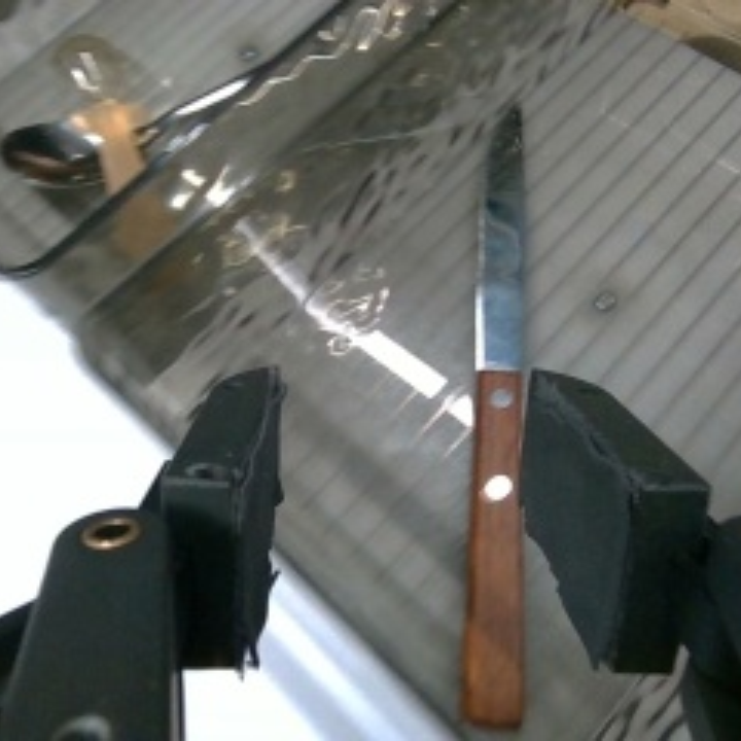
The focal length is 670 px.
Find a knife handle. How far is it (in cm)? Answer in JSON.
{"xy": [492, 619], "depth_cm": 18.3}
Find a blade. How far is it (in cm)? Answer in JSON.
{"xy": [501, 205], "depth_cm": 23.3}
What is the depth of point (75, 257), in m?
0.161
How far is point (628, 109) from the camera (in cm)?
24.9
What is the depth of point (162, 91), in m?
0.271
